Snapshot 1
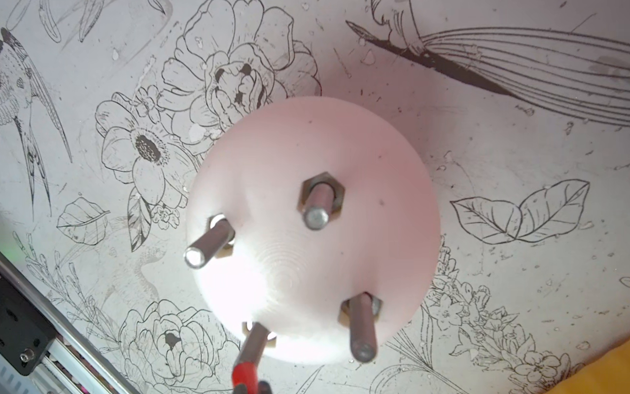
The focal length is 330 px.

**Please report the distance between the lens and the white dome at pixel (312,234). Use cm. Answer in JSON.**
{"estimate_cm": 11}

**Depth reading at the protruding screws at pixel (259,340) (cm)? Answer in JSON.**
{"estimate_cm": 11}

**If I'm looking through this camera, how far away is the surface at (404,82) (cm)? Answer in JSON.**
{"estimate_cm": 21}

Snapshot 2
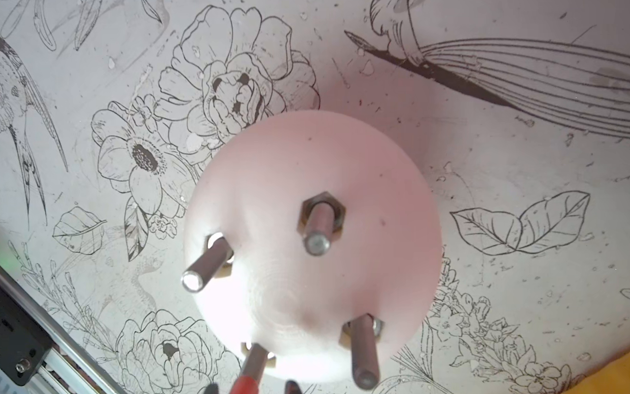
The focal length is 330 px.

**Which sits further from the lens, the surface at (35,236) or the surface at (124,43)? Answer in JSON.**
{"estimate": "surface at (35,236)"}

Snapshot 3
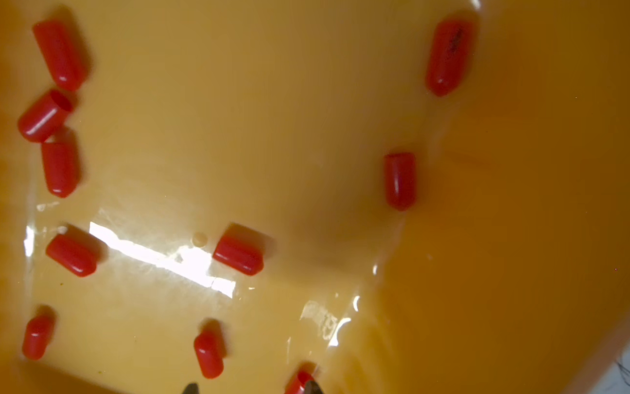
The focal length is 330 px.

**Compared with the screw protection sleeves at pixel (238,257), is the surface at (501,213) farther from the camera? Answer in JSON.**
{"estimate": false}

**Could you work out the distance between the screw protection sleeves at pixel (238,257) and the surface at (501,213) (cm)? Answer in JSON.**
{"estimate_cm": 8}

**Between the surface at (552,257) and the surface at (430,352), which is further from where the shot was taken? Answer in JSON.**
{"estimate": "surface at (430,352)"}

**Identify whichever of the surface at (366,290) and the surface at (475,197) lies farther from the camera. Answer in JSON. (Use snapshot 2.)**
{"estimate": "surface at (475,197)"}

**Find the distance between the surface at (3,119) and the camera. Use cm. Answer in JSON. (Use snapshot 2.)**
{"estimate_cm": 23}

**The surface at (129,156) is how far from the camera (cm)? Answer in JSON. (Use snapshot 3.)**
{"estimate_cm": 11}

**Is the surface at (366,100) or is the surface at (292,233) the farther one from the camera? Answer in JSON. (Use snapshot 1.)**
{"estimate": "surface at (366,100)"}

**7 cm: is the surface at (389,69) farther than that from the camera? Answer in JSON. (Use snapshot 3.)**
{"estimate": true}

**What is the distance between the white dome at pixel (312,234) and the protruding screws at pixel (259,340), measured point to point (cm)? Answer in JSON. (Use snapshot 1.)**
{"estimate_cm": 4}

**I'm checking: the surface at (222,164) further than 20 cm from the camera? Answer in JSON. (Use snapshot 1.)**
{"estimate": false}

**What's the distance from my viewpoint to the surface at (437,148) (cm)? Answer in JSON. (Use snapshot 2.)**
{"estimate_cm": 21}

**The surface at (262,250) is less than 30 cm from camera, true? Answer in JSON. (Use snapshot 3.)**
{"estimate": true}

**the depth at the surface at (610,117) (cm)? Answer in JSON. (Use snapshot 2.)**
{"estimate_cm": 20}

